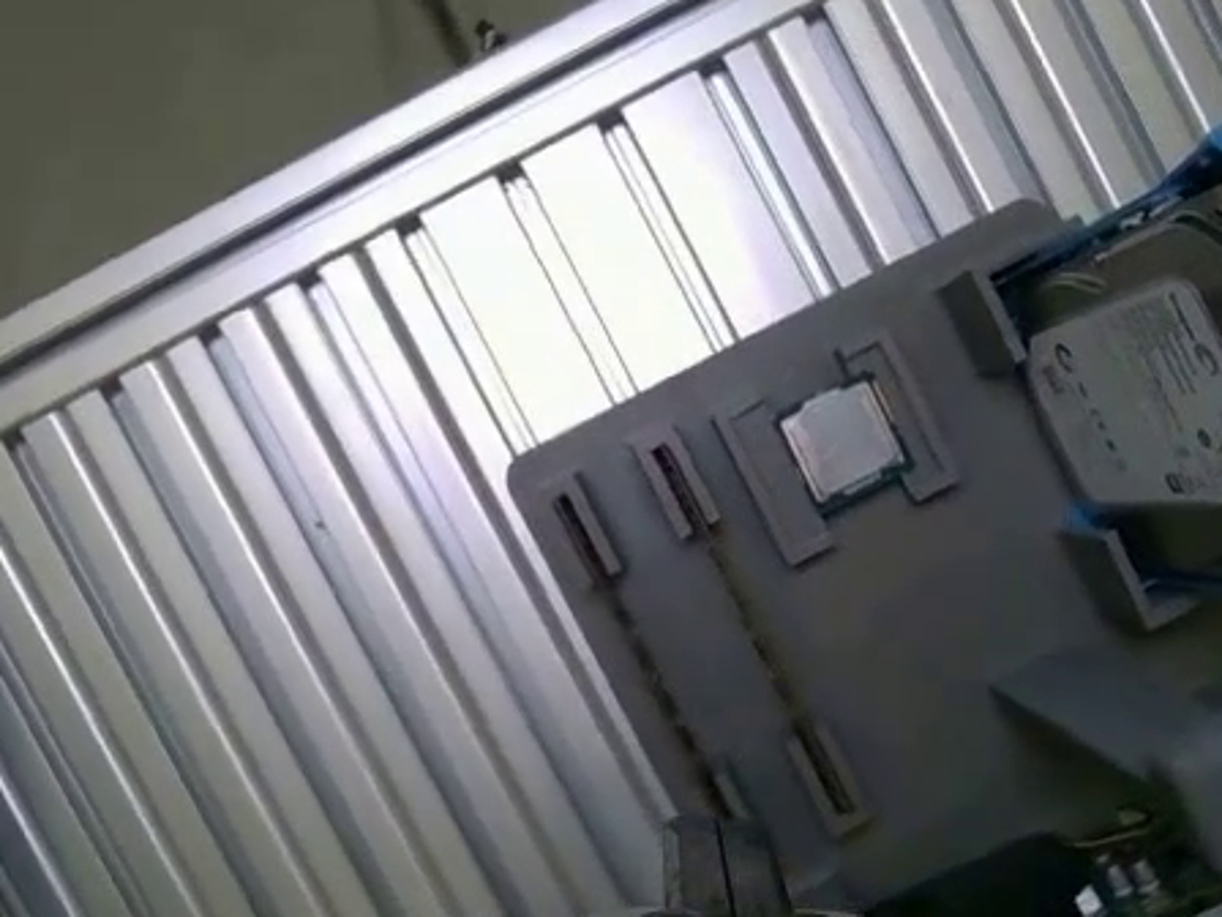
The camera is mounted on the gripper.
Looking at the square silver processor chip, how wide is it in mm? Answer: 33
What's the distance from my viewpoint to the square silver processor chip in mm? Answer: 356
